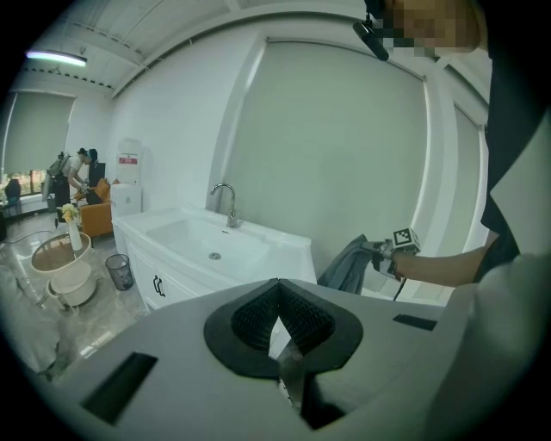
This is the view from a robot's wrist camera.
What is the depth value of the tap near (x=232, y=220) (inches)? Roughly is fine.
I'd estimate 31 inches.
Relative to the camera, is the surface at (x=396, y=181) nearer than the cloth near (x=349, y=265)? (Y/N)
N
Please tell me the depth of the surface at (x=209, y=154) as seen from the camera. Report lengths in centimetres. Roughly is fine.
Close to 82 centimetres.
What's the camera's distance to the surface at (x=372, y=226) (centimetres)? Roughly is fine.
Around 85 centimetres.
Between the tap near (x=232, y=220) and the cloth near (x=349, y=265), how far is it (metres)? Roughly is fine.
approx 0.67 metres
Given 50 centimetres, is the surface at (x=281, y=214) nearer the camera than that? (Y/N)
N
